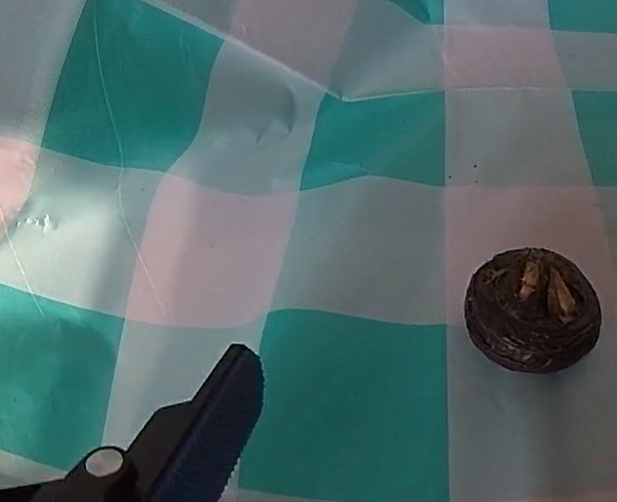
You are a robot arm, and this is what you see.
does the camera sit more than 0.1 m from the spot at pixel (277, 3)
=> yes
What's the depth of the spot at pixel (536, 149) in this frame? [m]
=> 0.195
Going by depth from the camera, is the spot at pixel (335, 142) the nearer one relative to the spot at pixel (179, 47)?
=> no
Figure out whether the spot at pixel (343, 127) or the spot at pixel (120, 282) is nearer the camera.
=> spot at pixel (120, 282)
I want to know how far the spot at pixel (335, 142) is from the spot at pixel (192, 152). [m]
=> 0.059
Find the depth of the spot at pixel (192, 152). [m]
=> 0.194
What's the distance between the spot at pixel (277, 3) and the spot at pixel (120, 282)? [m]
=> 0.122
